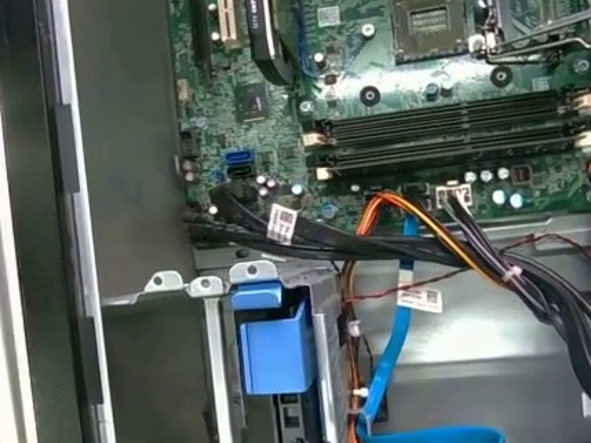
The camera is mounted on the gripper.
the depth at pixel [296, 200]?
(1) 336 mm
(2) 169 mm

(1) 336 mm

Between pixel [236, 352] and pixel [157, 136], what's closest to the camera?
(1) pixel [236, 352]
(2) pixel [157, 136]

(1) pixel [236, 352]

Which is nearer in depth, pixel [72, 282] or pixel [163, 138]?
(1) pixel [163, 138]
(2) pixel [72, 282]

(2) pixel [72, 282]

For this photo, is pixel [245, 149] or pixel [124, 383] closer to the camera?
(1) pixel [124, 383]
(2) pixel [245, 149]

(1) pixel [124, 383]

Kindly provide the distance between pixel [245, 149] and pixel [157, 136].
(1) 116 mm
(2) 57 mm

(2) 57 mm

Length of the straight line joining pixel [124, 383] and pixel [236, 352]?
(1) 37 mm
(2) 74 mm

(2) 74 mm

